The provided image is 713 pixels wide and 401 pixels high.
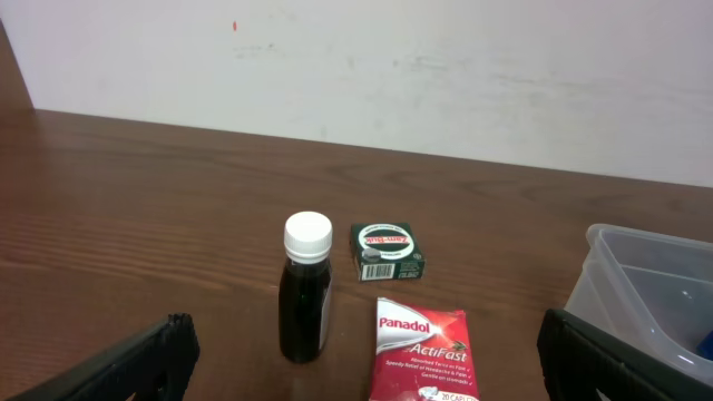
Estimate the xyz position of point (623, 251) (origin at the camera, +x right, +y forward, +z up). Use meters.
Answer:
(0.218, 0.296, -0.041)

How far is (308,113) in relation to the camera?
1.929 feet

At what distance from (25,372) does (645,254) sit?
0.470m

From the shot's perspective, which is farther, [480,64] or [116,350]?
[480,64]

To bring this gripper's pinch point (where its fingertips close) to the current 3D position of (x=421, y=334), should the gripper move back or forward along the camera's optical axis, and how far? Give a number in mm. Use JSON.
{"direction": "forward", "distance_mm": 164}

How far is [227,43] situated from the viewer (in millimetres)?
541

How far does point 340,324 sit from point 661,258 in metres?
0.274

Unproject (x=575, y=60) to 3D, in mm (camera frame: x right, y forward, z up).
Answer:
(312, 518, 204)

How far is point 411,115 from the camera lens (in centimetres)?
57.8

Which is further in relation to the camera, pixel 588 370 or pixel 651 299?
pixel 651 299

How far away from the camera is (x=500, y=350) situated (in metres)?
0.295

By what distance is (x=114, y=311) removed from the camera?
287 mm

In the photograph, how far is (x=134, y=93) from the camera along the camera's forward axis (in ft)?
1.946

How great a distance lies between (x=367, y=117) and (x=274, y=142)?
15.7 centimetres

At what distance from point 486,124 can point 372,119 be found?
0.182m

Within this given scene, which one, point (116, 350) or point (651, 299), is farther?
point (651, 299)

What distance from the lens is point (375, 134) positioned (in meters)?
0.599

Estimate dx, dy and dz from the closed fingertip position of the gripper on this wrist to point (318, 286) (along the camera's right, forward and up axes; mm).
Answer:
(-26, 139, -22)

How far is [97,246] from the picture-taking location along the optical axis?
349 mm

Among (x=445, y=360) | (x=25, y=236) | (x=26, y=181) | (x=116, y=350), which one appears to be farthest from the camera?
(x=26, y=181)

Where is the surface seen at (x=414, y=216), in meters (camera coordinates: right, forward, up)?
(0.070, 0.453, -0.019)

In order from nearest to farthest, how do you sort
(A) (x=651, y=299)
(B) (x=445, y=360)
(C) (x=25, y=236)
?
1. (B) (x=445, y=360)
2. (A) (x=651, y=299)
3. (C) (x=25, y=236)

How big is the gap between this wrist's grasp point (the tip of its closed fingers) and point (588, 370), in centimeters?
5.3

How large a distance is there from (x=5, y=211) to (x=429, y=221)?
468 mm

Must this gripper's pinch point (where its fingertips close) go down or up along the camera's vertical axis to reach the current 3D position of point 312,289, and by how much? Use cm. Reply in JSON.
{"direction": "down", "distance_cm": 2.2}

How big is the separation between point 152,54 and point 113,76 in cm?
8.5

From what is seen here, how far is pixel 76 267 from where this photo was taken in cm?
32.2
